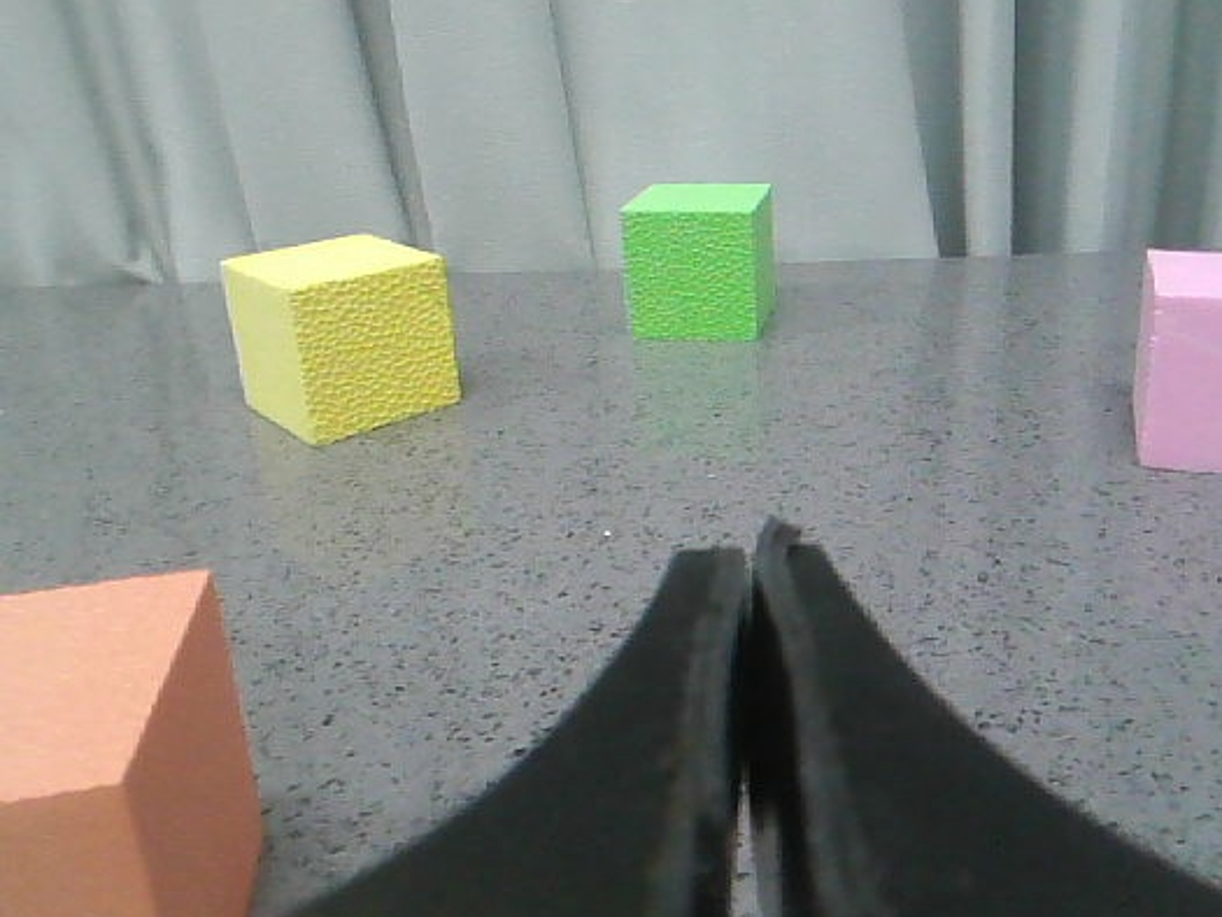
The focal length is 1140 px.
(1) Does the yellow cube at pixel (343, 327) measure narrower than 41 millimetres?
(1) No
(2) Yes
Solution: (1) No
(2) In the image, going from the yellow cube at pixel (343, 327) to the orange cube at pixel (131, 836), is the direction up or down?
(1) down
(2) up
Solution: (1) down
(3) Tell me which way the orange cube at pixel (131, 836) should move sideways to be centred in the frame.
(1) right
(2) left
Solution: (1) right
(4) The orange cube at pixel (131, 836) stays put; to reach it, must the yellow cube at pixel (343, 327) move farther from the camera or closer to it?
(1) farther
(2) closer
Solution: (2) closer
(5) Identify the direction, left or right, in which the yellow cube at pixel (343, 327) must move to be horizontally centred in the picture.
(1) left
(2) right
Solution: (2) right
